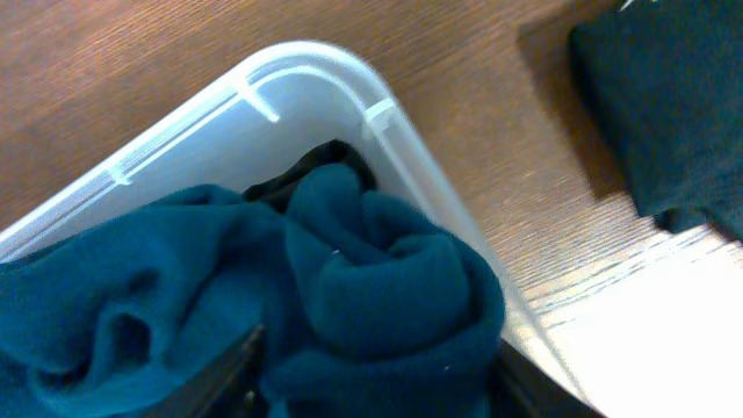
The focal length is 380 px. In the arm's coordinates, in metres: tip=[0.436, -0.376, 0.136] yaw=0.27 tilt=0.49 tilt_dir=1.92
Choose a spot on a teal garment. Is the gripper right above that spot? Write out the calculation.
Teal garment: at (369, 292)
Going straight down, the gripper lands at: (368, 343)
Error right in the image: about 0.001 m
Error up in the image: about 0.017 m
Image right, in the arm's axes = (cos(yaw), sin(yaw)) = (cos(0.27), sin(0.27)) = (0.964, 0.267)
Image up, in the arm's axes = (-sin(yaw), cos(yaw)) = (-0.267, 0.964)
Move = error right * image right + error up * image up = 0.001 * (0.964, 0.267) + 0.017 * (-0.267, 0.964) = (-0.004, 0.017) m
Target = tip + move = (0.436, -0.376) + (-0.004, 0.017) = (0.432, -0.359) m
Distance to move = sqrt((-0.004)^2 + 0.017^2) = 0.017 m
Lined up (within 0.02 m)? 0.017 < 0.02, so yes
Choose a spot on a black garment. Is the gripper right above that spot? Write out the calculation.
Black garment: at (656, 53)
Going straight down, the gripper lands at: (368, 343)
Error right in the image: about 0.144 m
Error up in the image: about 0.121 m
Image right, in the arm's axes = (cos(yaw), sin(yaw)) = (cos(0.27), sin(0.27)) = (0.964, 0.267)
Image up, in the arm's axes = (-sin(yaw), cos(yaw)) = (-0.267, 0.964)
Move = error right * image right + error up * image up = 0.144 * (0.964, 0.267) + 0.121 * (-0.267, 0.964) = (0.107, 0.155) m
Target = tip + move = (0.436, -0.376) + (0.107, 0.155) = (0.543, -0.221) m
Distance to move = sqrt(0.107^2 + 0.155^2) = 0.188 m
Lined up (within 0.02 m)? 0.188 >= 0.02, so no
